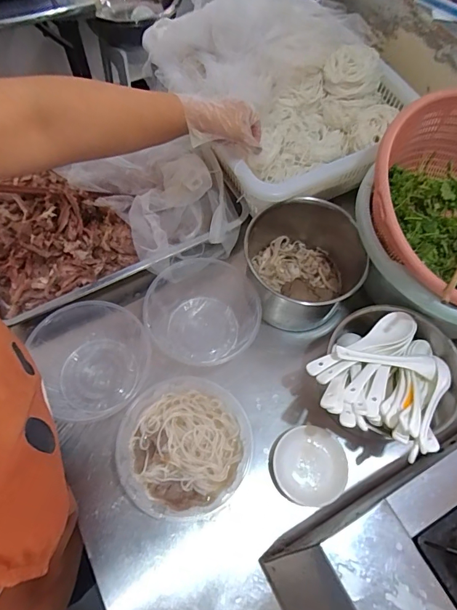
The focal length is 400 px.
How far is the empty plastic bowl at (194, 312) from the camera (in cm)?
60.1
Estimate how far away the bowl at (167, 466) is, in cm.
50.5
